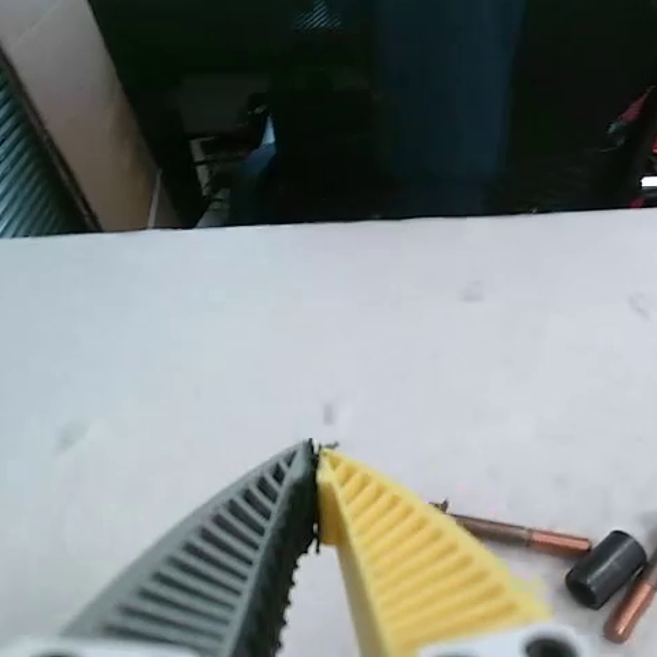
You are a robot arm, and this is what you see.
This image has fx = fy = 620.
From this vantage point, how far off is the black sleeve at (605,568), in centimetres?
25.1

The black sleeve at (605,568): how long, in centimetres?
3.5

